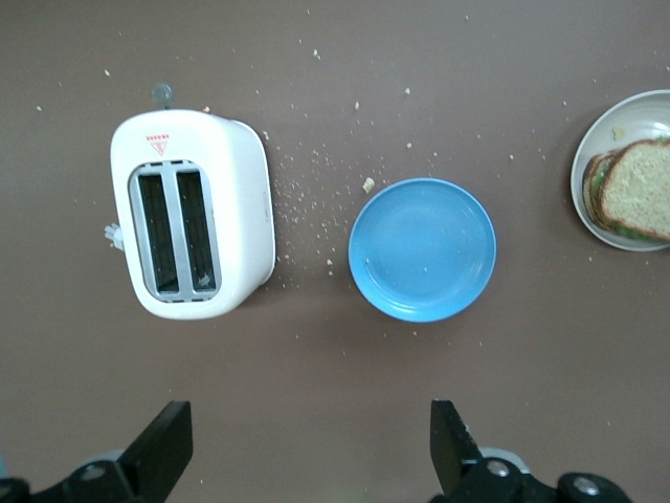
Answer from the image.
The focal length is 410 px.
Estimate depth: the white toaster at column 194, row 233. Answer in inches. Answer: The camera is 17.5 in from the white toaster at column 194, row 233.
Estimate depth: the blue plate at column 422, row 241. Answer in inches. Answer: The camera is 22.3 in from the blue plate at column 422, row 241.
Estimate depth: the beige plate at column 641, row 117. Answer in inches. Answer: The camera is 20.2 in from the beige plate at column 641, row 117.
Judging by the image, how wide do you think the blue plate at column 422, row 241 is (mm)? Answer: Probably around 197 mm.
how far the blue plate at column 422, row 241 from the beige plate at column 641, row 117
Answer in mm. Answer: Close to 316 mm.
